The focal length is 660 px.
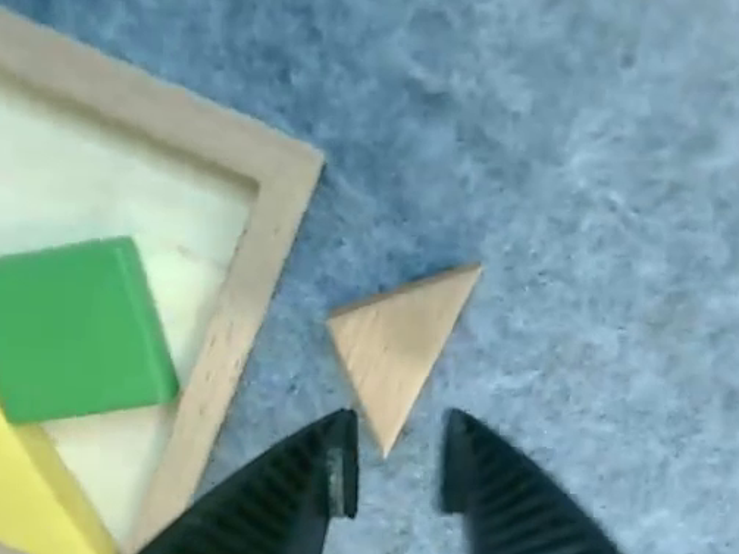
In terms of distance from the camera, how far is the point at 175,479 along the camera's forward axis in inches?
5.80

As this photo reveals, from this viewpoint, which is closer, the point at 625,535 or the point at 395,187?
the point at 395,187

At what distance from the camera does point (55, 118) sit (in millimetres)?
132

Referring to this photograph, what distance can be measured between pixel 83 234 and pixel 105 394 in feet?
0.11

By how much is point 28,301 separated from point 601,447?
0.13 metres

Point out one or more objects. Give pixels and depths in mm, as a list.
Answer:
- plain wood triangle (400, 340): 138 mm

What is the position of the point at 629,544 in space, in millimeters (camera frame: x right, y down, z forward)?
(64, 66, 158)

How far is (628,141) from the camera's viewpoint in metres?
0.13

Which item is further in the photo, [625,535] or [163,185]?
[625,535]

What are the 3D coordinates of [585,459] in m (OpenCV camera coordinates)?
(0.050, 0.043, 0.151)

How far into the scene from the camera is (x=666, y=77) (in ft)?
0.42

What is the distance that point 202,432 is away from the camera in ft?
0.47

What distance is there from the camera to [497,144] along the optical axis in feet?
0.43

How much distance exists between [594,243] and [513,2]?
0.163ft

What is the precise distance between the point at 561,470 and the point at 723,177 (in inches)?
2.90

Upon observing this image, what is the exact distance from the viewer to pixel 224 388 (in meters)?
0.14

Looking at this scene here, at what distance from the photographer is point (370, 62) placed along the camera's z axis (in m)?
0.13

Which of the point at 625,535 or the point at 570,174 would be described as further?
the point at 625,535
